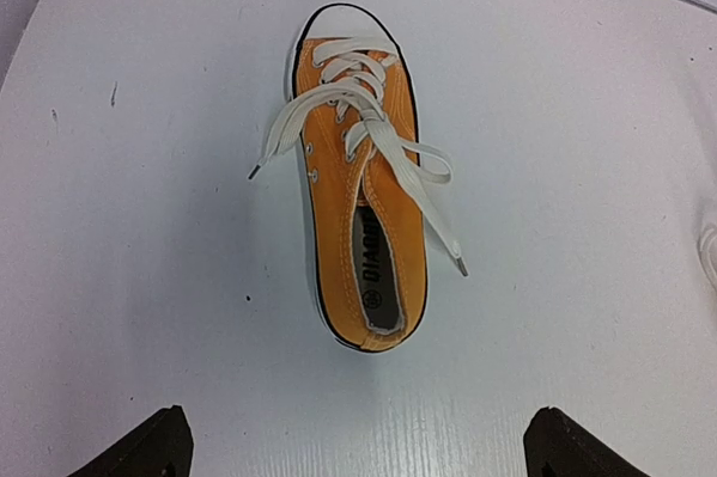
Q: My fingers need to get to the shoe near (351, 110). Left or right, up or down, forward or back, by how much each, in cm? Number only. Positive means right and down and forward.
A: -1, -5, 17
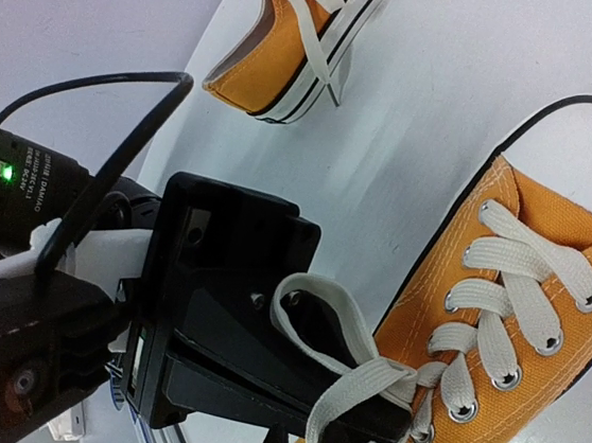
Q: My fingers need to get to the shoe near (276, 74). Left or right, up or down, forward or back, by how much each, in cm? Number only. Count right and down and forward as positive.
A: -2, -9, 21
